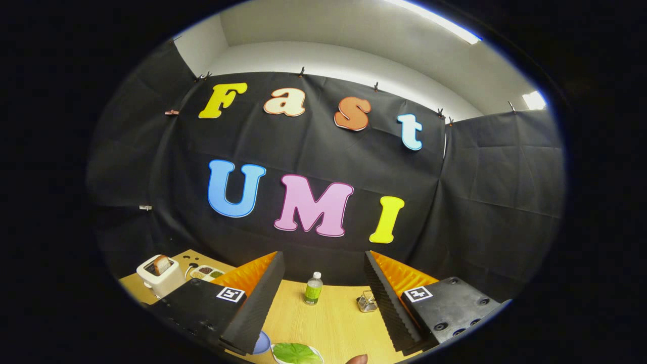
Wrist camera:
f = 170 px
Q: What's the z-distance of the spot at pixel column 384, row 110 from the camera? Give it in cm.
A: The spot at pixel column 384, row 110 sits about 85.6 centimeters away.
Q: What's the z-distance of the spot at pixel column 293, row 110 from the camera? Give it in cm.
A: The spot at pixel column 293, row 110 sits about 78.1 centimeters away.
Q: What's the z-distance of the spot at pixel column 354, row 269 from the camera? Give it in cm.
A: The spot at pixel column 354, row 269 sits about 82.4 centimeters away.
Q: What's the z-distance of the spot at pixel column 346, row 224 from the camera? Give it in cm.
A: The spot at pixel column 346, row 224 sits about 81.4 centimeters away.
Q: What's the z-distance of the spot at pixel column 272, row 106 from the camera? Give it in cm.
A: The spot at pixel column 272, row 106 sits about 76.5 centimeters away.
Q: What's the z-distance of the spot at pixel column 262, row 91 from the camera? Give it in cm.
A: The spot at pixel column 262, row 91 sits about 75.3 centimeters away.
